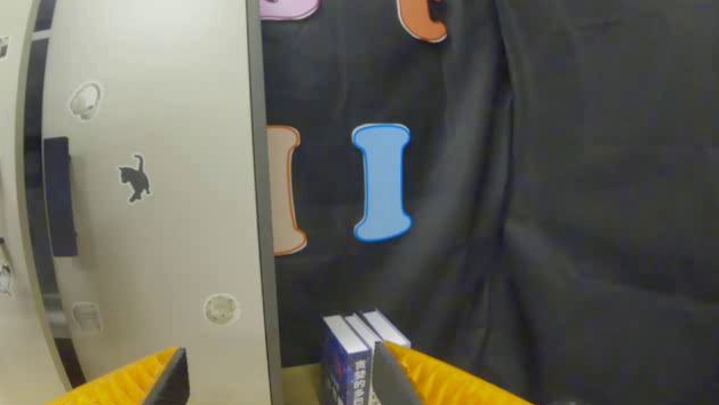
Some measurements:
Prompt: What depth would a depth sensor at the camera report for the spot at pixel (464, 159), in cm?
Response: about 88.6 centimetres

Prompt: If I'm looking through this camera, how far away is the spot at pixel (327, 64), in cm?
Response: about 77.8 centimetres

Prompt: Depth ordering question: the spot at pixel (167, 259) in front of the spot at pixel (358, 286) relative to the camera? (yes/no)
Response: yes

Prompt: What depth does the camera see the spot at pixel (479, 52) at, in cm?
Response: about 88.4 centimetres

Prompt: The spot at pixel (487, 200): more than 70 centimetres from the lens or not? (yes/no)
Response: yes

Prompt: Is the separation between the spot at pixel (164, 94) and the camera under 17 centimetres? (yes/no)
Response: no

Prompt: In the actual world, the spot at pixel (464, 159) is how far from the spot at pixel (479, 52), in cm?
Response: about 34.1 centimetres

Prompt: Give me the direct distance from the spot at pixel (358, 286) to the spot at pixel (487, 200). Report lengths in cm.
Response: about 42.5 centimetres

